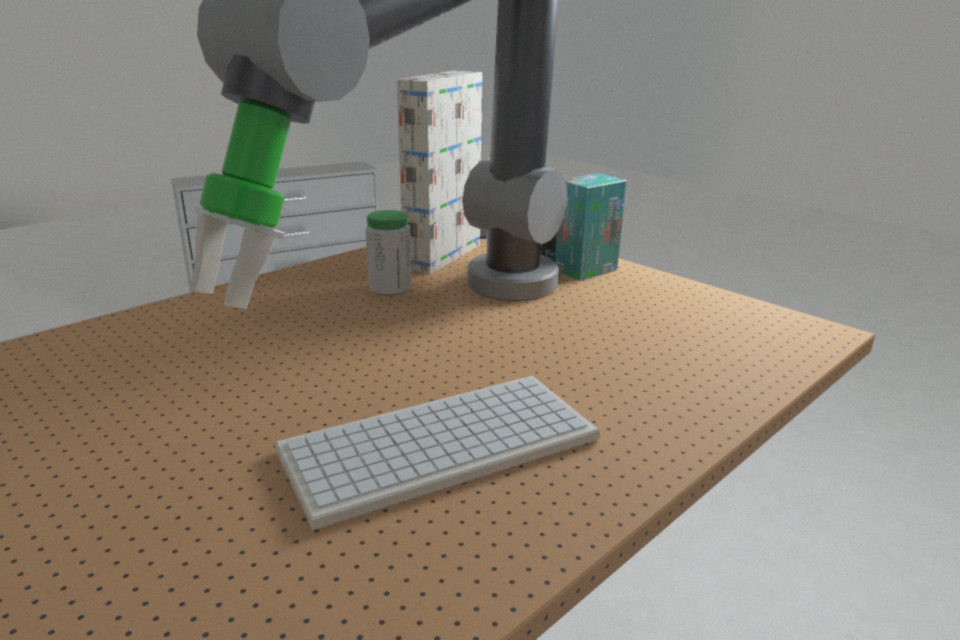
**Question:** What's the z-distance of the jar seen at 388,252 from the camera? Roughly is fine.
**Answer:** 1048 millimeters

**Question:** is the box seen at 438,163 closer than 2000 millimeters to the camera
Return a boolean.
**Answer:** true

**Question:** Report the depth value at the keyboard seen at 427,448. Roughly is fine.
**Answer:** 690 millimeters

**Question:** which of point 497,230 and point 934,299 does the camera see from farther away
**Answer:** point 934,299

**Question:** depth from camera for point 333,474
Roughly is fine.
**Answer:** 649 millimeters

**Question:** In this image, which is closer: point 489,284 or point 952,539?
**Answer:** point 489,284

